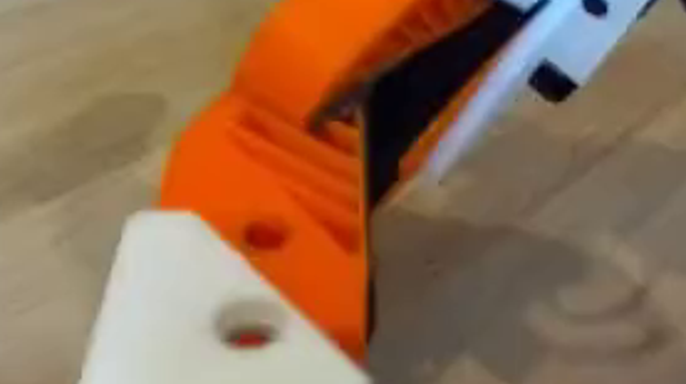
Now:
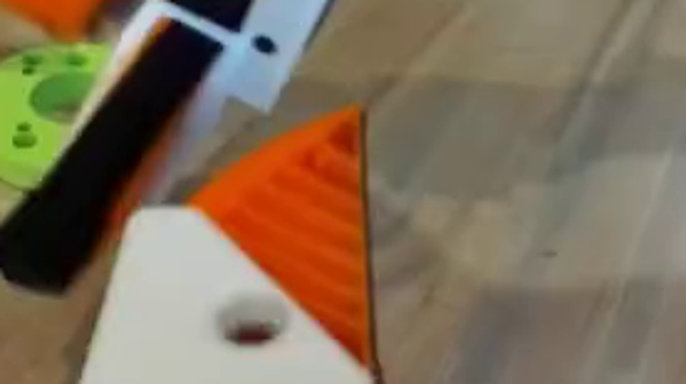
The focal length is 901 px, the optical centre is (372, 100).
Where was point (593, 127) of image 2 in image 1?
out of view
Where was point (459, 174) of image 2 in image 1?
out of view
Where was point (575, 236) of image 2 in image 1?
out of view
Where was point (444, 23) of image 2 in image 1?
out of view
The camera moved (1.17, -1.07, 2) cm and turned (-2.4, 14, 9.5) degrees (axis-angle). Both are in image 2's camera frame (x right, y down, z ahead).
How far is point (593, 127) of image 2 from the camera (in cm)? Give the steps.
In image 1: out of view, so can't triangulate
Depth by eye: about 48.0 cm
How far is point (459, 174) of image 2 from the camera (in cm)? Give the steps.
In image 1: out of view, so can't triangulate
Depth by eye: about 43.3 cm
